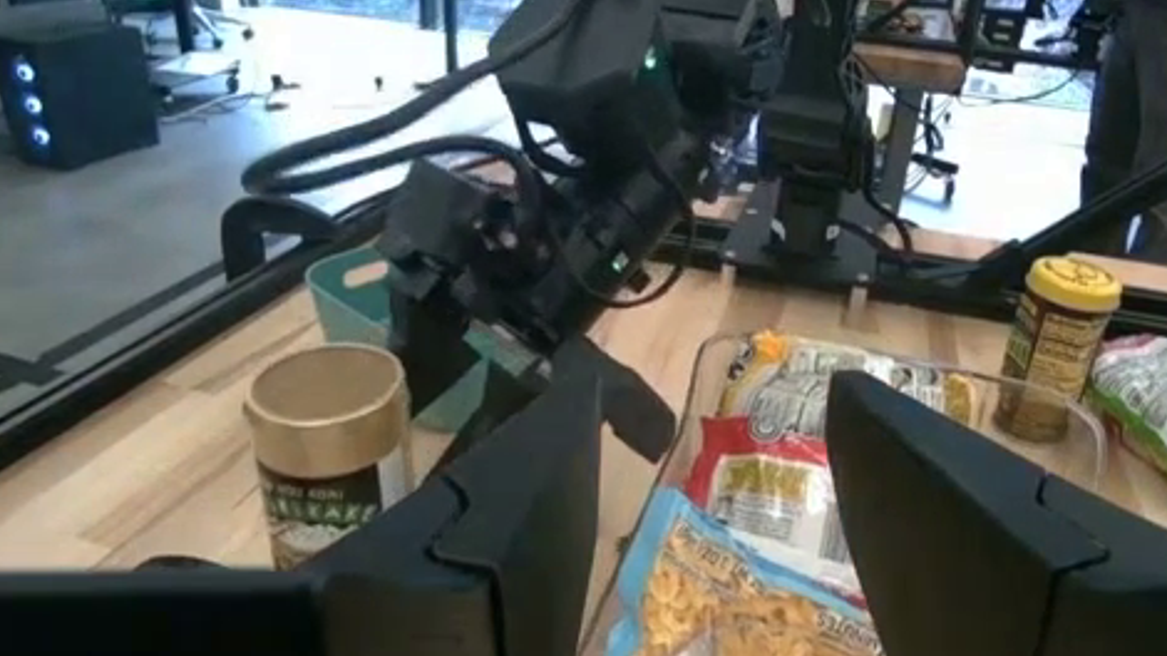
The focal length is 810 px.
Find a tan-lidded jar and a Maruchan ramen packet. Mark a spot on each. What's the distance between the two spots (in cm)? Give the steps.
Tan-lidded jar: at (353, 436), depth ~ 25.5 cm
Maruchan ramen packet: at (733, 637), depth ~ 20.9 cm
Offset in the image plane ~ 12.4 cm
Depth offset = 25.5 - 20.9 = 4.6 cm
Straight-line distance = sqrt(offset in the image plane**2 + depth offset**2) = sqrt(12.4**2 + 4.6**2) = 13.2 cm
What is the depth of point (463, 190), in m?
0.312
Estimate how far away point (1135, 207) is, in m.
0.577
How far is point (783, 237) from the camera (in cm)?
67.7
